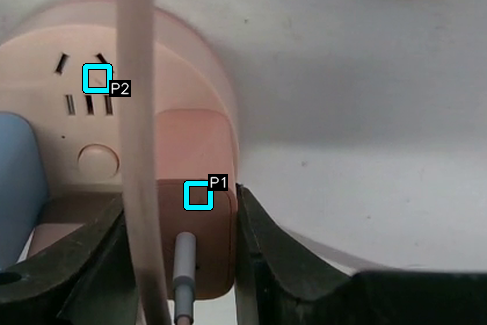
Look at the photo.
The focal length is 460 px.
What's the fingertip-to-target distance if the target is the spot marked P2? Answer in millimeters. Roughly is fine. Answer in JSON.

{"answer_mm": 48}

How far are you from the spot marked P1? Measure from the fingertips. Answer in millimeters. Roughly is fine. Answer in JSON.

{"answer_mm": 31}

